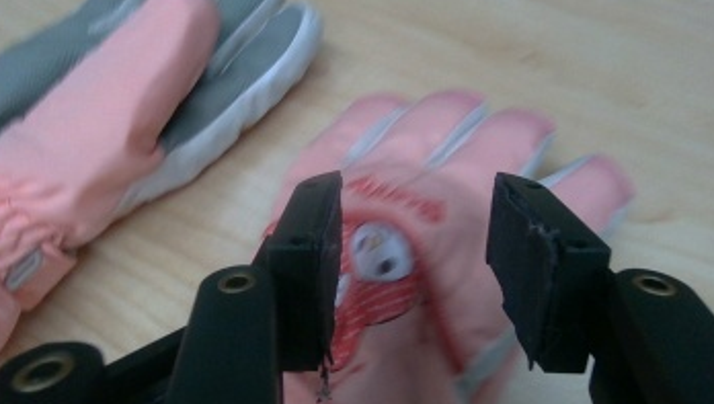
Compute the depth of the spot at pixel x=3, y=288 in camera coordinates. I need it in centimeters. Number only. 14.1
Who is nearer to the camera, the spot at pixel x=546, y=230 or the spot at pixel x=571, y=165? spot at pixel x=546, y=230
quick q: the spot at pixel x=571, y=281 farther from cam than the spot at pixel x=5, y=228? No
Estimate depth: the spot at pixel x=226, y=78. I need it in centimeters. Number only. 18.2
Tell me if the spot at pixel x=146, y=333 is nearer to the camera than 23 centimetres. Yes
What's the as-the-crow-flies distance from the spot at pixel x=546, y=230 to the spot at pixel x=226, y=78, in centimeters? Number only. 14.7
